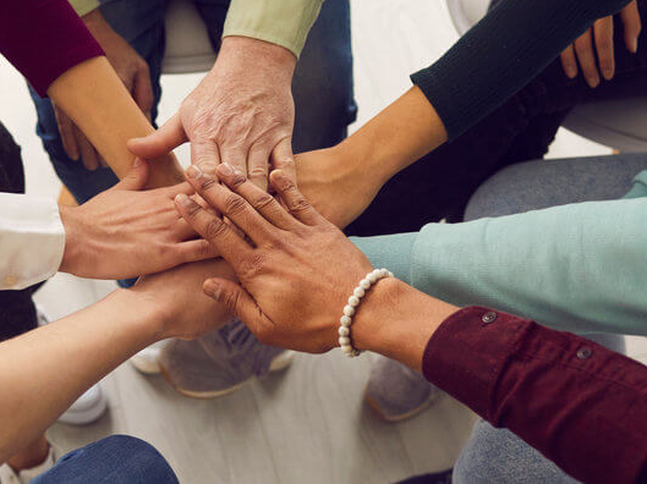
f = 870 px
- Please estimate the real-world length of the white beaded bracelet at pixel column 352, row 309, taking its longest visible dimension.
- About 7.0 centimetres.
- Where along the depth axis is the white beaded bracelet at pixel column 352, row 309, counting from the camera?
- About 68.5 centimetres.
